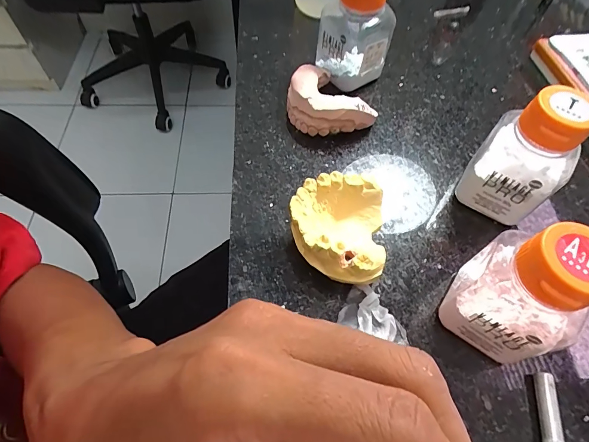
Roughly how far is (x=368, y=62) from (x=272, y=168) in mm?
105

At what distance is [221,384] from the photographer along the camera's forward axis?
0.081 meters

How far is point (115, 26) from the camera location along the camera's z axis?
1680 millimetres

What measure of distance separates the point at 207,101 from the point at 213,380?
1535 millimetres

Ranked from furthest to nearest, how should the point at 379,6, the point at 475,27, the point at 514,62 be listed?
the point at 475,27
the point at 514,62
the point at 379,6

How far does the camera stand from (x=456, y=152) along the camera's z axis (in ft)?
0.798

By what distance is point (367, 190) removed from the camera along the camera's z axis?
192 millimetres

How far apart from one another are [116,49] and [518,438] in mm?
2155

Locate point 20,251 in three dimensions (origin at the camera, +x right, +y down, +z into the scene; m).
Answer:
(-0.213, 0.024, 0.274)

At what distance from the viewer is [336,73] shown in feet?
0.858

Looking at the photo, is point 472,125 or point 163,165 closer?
point 472,125

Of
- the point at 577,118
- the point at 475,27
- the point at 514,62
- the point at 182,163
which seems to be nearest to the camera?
the point at 577,118

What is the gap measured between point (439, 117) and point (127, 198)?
3.914 feet

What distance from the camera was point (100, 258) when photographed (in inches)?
19.24

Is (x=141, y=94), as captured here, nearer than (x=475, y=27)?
No

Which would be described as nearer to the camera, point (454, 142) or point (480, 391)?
point (480, 391)

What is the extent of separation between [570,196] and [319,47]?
19.6 centimetres

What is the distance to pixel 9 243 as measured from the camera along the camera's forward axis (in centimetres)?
27.4

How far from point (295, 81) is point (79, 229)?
34.1 centimetres

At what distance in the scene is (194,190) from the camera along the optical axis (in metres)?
1.186

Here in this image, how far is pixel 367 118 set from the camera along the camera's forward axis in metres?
0.236

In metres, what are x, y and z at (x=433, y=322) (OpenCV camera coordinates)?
(0.072, 0.053, 0.183)

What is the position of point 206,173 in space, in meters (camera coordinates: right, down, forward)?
(-0.298, -0.161, 1.194)
